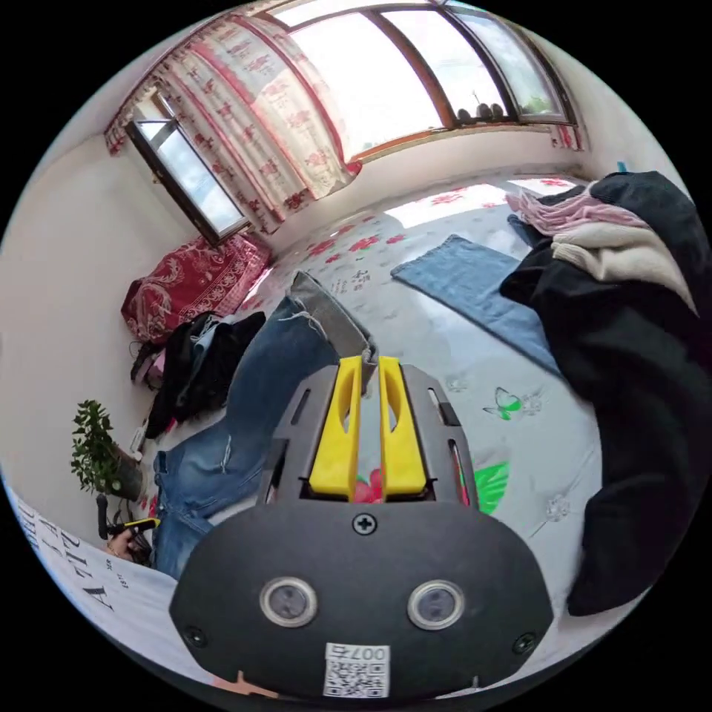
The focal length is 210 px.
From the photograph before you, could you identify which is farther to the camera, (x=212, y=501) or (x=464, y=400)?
(x=212, y=501)

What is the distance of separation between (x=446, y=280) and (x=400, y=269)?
0.16 m

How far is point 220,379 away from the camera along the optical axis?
53.8 cm

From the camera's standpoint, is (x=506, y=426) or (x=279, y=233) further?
(x=279, y=233)

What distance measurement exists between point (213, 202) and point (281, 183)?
51.9 centimetres

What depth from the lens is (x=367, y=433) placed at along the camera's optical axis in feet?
1.06

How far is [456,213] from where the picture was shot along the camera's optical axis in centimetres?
69.5

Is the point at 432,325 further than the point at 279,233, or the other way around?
the point at 279,233

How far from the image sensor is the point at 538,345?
26.1cm

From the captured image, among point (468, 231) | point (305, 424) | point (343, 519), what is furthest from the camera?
point (468, 231)

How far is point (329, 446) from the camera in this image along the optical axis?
0.07 meters

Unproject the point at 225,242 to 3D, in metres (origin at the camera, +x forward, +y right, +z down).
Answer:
(1.190, -0.963, -0.900)

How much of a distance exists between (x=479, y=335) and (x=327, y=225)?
149.9cm

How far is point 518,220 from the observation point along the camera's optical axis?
45.2 cm

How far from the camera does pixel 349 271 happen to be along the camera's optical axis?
0.74 meters

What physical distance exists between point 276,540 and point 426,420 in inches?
2.57

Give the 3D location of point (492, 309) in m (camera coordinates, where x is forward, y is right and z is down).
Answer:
(0.346, 0.264, -0.108)

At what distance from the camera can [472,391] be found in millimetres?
286

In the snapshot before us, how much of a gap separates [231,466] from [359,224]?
4.478 ft

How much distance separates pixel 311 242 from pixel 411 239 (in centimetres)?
94.4

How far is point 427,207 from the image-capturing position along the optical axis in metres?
0.88

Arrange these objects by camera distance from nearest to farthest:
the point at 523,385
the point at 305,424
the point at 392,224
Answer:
the point at 305,424, the point at 523,385, the point at 392,224

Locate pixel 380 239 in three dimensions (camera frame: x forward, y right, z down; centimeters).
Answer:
(81.6, 10.1, -54.9)
